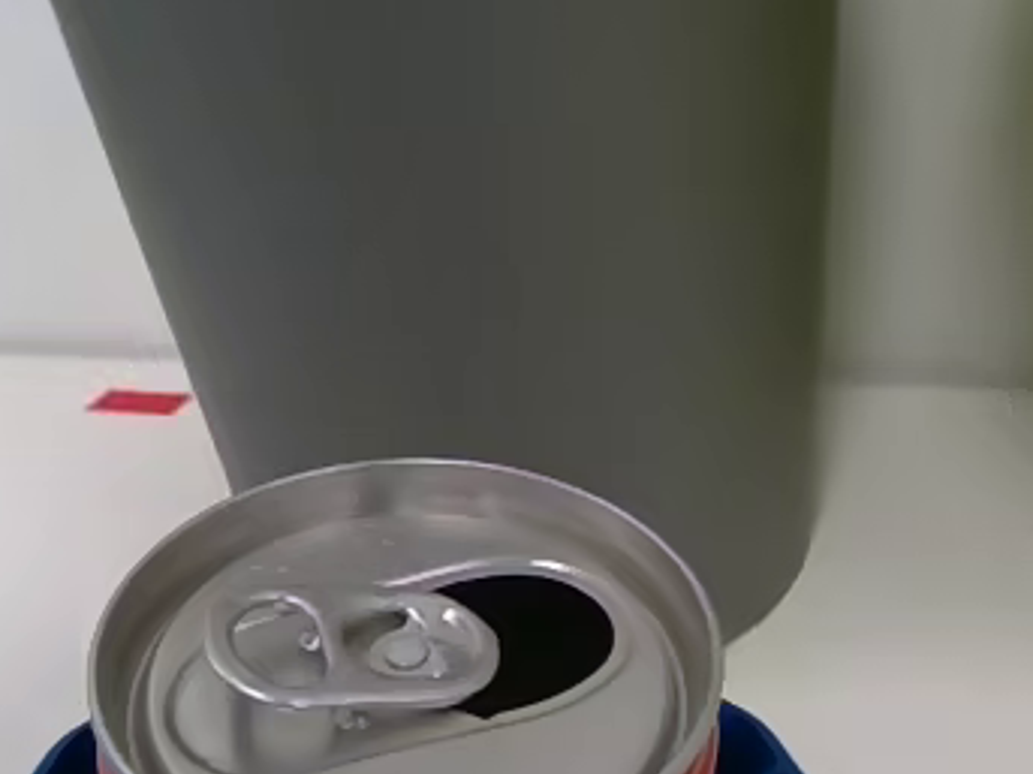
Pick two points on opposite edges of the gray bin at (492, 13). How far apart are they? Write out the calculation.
Real span ≈ 16.4 cm
Opposite edges: (70, 43), (831, 89)
Span in pixels = √((831 - 70)² + (89 - 43)²) = 762 px
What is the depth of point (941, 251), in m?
0.379
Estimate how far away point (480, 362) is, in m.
0.241
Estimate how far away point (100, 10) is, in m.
0.227
